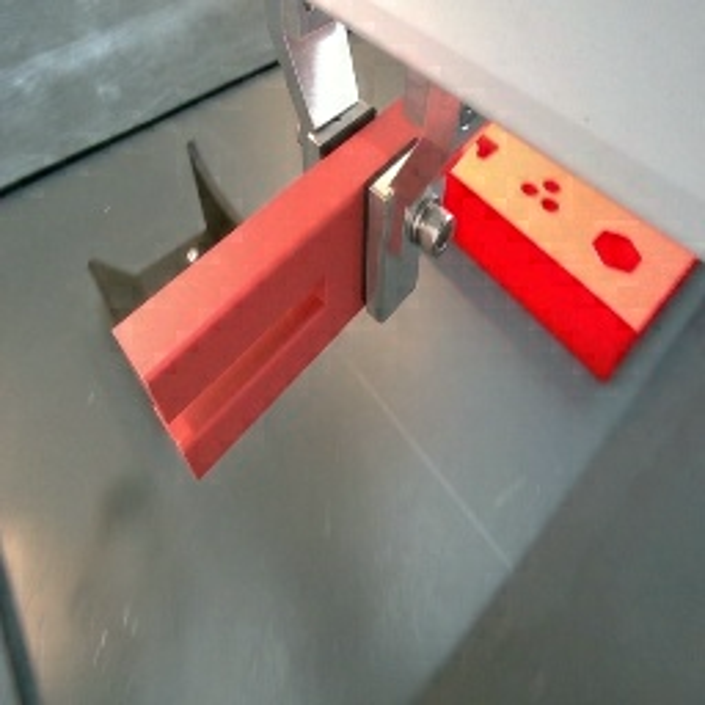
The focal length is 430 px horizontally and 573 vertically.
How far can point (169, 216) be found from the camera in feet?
1.371

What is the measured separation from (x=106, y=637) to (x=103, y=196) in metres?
0.321

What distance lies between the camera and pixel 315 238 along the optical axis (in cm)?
11.3

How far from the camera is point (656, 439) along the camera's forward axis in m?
0.278

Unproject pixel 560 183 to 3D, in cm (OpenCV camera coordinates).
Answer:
(18.5, -10.9, 36.5)

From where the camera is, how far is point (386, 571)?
0.266m

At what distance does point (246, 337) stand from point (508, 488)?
240 mm

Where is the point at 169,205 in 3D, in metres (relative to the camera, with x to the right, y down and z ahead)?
(-0.174, -0.110, 0.425)

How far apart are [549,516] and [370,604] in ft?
0.419

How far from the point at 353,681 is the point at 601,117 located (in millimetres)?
244

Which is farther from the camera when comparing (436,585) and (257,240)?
(436,585)

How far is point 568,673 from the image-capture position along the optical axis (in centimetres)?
19.5

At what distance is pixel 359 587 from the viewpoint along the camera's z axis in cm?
26.2

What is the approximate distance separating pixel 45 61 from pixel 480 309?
0.474 m

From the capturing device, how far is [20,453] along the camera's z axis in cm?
30.2

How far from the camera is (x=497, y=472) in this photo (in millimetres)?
298

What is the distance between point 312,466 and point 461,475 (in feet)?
0.338

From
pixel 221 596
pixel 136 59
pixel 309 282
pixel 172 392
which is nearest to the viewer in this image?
pixel 172 392

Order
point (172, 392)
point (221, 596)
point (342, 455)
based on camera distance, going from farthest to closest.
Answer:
point (342, 455) > point (221, 596) > point (172, 392)

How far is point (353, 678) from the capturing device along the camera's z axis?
23.9cm

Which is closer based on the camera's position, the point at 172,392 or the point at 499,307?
the point at 172,392

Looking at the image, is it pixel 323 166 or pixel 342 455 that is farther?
pixel 342 455

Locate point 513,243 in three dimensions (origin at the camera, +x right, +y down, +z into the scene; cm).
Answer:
(13.8, -6.6, 34.9)
